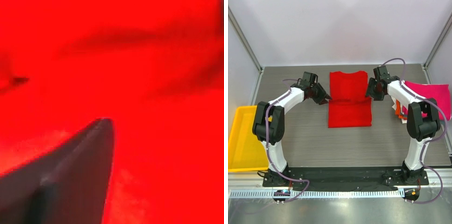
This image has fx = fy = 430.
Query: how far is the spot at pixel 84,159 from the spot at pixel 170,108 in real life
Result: 0.107 m
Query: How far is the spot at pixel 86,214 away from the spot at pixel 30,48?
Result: 0.136 m
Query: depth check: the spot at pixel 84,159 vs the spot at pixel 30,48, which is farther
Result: the spot at pixel 30,48
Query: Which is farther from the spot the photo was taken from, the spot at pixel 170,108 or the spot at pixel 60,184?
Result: the spot at pixel 170,108
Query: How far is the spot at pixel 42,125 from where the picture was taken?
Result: 0.253 m
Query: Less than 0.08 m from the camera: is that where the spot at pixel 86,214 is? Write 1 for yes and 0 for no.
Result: 0
